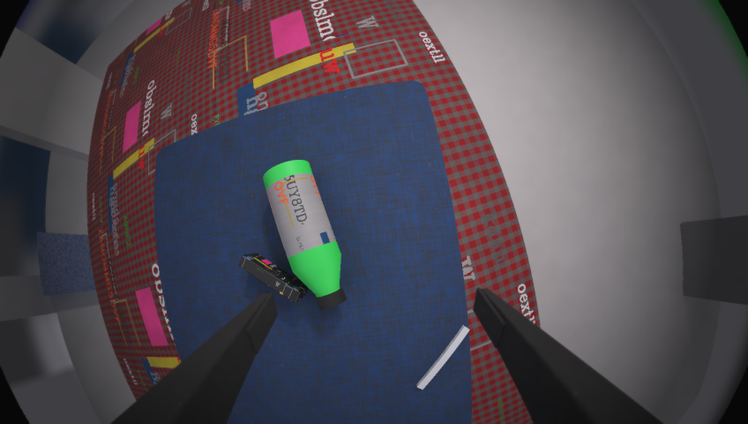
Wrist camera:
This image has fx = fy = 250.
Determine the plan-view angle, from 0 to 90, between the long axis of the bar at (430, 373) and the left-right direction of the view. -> 57°
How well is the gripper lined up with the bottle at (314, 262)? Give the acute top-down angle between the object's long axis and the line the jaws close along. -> 70°
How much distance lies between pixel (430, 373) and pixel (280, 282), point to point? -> 0.20 metres
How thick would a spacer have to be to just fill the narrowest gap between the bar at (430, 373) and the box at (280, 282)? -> 0.17 metres
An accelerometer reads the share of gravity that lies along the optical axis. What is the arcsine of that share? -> 84°
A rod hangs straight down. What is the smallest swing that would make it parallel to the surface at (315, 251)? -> 68°
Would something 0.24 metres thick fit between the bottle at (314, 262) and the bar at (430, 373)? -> No
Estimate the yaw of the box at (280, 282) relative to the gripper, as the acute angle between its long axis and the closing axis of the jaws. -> 29°
